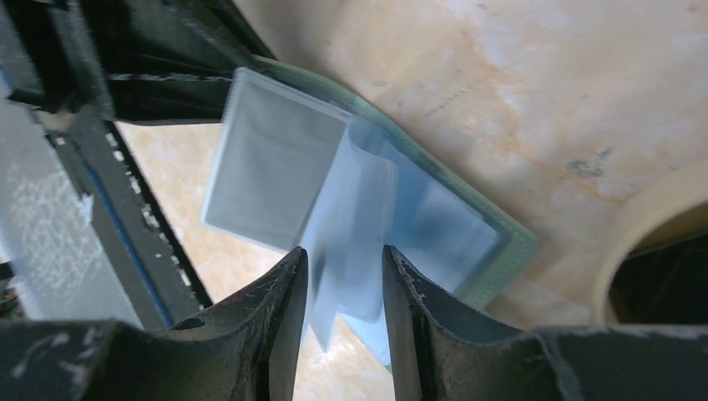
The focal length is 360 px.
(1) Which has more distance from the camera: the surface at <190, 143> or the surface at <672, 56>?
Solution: The surface at <190, 143>.
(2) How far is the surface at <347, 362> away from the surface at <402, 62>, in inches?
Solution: 6.7 inches.
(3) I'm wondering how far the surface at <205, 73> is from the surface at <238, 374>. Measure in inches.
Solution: 4.9 inches.
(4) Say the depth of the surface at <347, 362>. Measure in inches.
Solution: 8.5 inches.
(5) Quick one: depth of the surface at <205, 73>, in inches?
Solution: 5.7 inches.
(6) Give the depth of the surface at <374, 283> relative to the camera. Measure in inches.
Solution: 6.0 inches.
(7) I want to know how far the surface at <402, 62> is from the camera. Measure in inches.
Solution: 6.0 inches.
